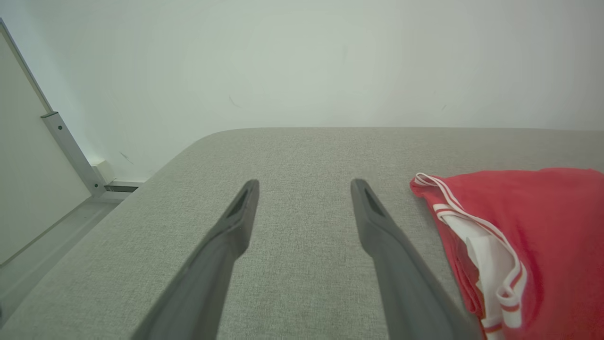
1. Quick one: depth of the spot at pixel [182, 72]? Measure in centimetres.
64.7
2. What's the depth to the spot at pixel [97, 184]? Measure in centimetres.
83.4
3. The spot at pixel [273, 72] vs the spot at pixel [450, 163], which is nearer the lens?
spot at pixel [450, 163]
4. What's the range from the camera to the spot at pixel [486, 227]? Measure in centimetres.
18.8
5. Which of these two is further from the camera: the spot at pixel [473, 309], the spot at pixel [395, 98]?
spot at pixel [395, 98]
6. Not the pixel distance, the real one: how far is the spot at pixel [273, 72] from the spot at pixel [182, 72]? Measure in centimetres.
26.9
